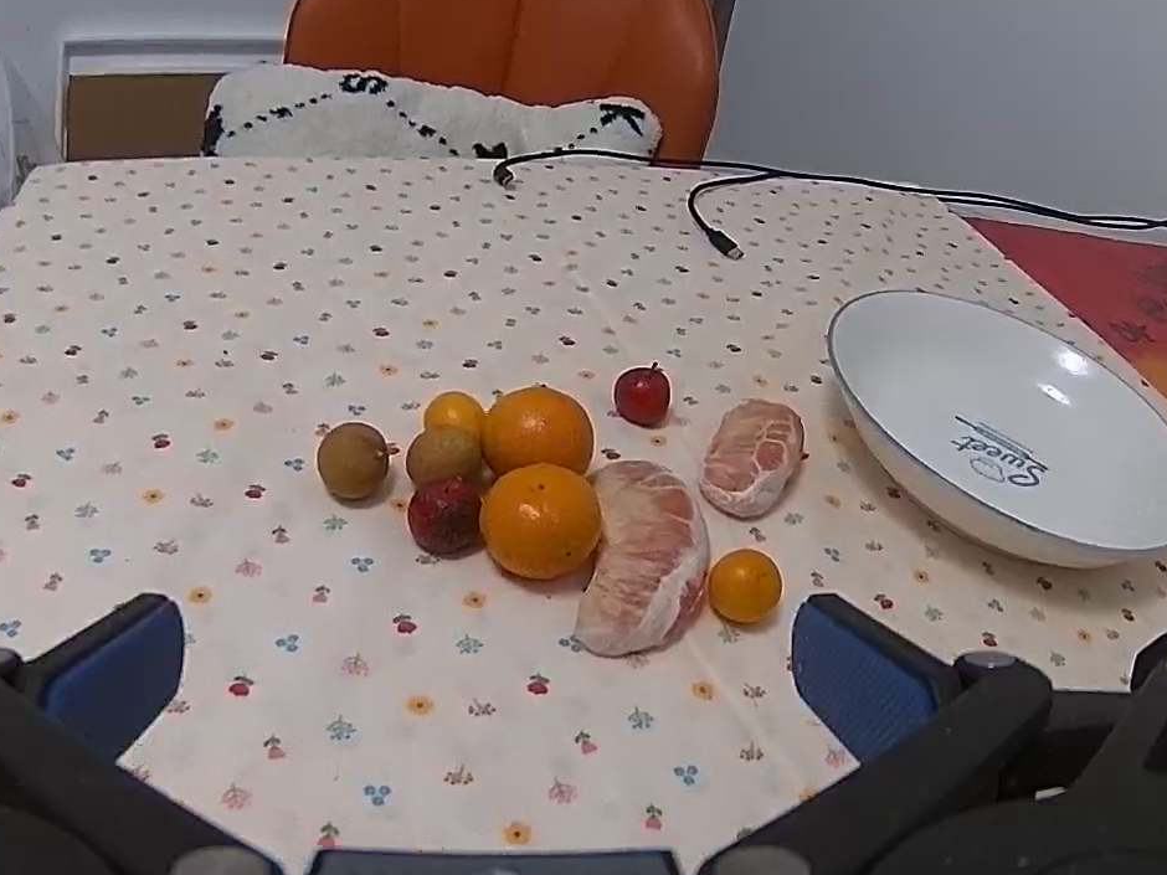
Grasp planning: width of the fruit at pixel x=540, y=487 (centimetres)?
~4.0 cm

How far away from the viewer does the fruit at pixel x=540, y=487 sit (centimetres)?
~30.3 cm

Is the table at pixel x=106, y=350 nearer the camera than the chair at pixel x=503, y=15, or is it the reverse?
the table

